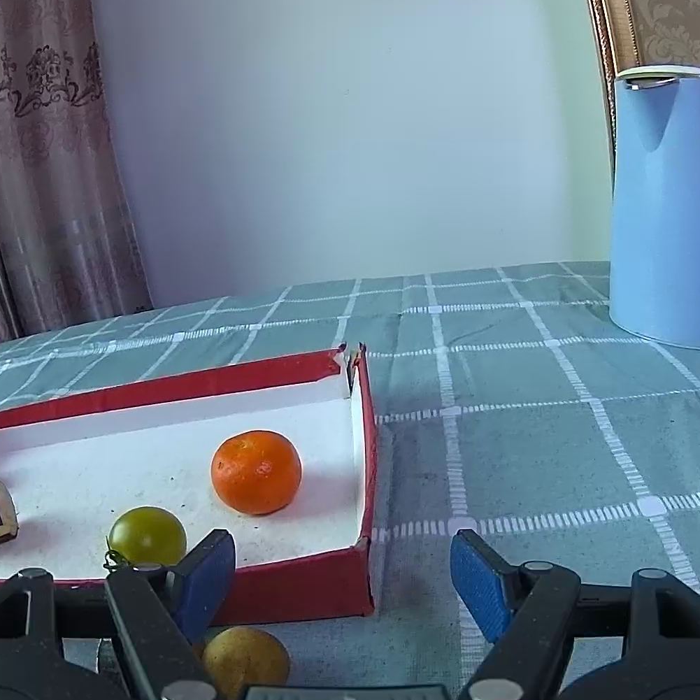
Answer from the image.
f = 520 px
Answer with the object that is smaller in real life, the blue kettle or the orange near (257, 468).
orange

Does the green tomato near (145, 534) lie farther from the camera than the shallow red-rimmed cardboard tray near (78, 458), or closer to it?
closer

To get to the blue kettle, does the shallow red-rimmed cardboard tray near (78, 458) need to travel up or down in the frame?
up

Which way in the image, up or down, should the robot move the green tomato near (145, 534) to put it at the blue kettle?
up

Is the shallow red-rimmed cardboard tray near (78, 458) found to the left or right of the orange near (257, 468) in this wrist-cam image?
left

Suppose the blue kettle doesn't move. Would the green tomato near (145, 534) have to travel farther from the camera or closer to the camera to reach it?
farther

